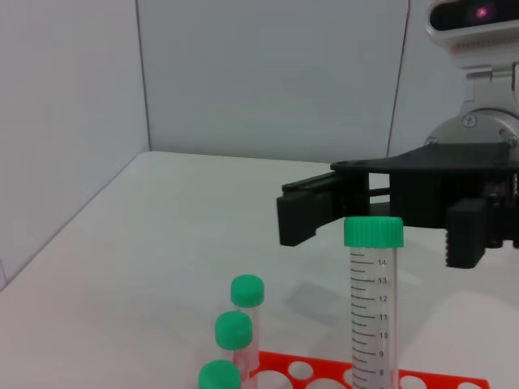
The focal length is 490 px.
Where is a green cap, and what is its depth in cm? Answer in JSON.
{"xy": [247, 288], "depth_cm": 30.2}
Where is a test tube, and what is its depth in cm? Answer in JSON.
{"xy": [233, 327], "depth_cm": 26.9}
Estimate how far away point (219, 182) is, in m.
0.70
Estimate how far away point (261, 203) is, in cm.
65.0
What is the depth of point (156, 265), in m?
0.52
